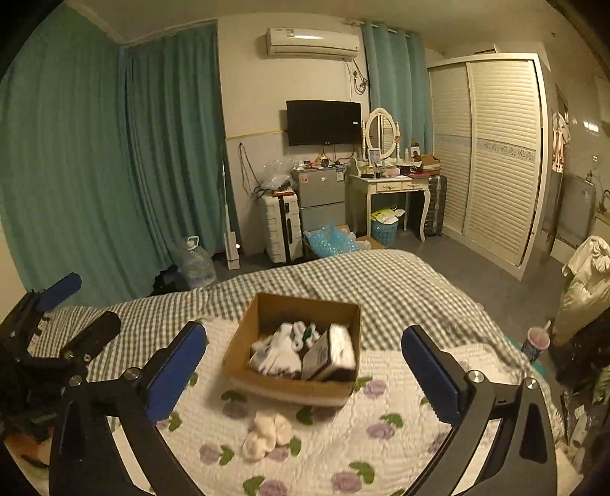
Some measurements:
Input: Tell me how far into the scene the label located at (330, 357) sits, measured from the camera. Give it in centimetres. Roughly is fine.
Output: 34 cm.
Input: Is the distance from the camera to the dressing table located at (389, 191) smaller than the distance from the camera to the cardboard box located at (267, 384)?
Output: nope
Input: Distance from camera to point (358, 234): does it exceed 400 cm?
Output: nope
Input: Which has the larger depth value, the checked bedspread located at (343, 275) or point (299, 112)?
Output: Looks like point (299, 112).
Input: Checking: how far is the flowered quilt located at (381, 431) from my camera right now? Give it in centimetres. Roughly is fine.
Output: It's about 30 cm away.
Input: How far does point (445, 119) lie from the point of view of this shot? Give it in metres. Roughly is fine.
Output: Maybe 1.93 m.
